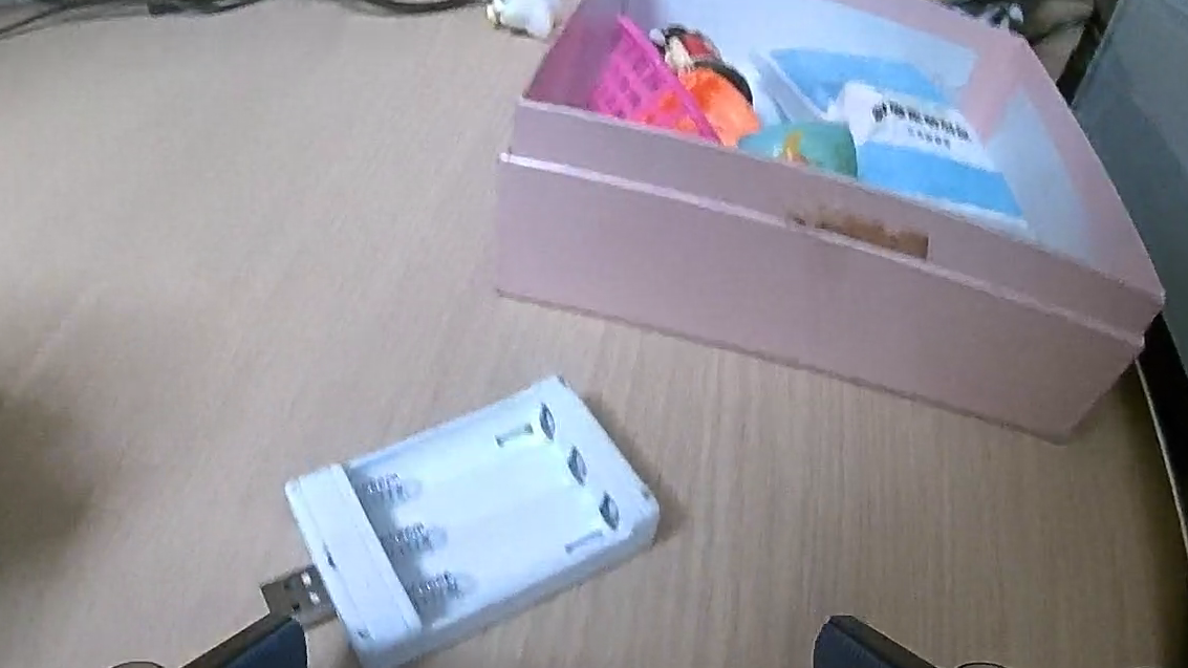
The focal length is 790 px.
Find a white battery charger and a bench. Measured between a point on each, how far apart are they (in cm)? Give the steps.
White battery charger: pixel (470, 519), depth ≈ 18.1 cm
Bench: pixel (234, 231), depth ≈ 24.4 cm
Gap across the image ≈ 12.8 cm
Depth gap = 24.4 − 18.1 = 6.3 cm
Distance = √(gap across the image² + depth gap²) = √(12.8² + 6.3²) = 14.3 cm
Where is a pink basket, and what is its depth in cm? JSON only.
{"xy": [638, 84], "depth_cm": 22.7}
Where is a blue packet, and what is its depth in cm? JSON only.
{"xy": [926, 157], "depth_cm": 24.6}
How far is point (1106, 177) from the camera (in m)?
0.210
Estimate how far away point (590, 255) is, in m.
0.217
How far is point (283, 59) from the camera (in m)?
0.319
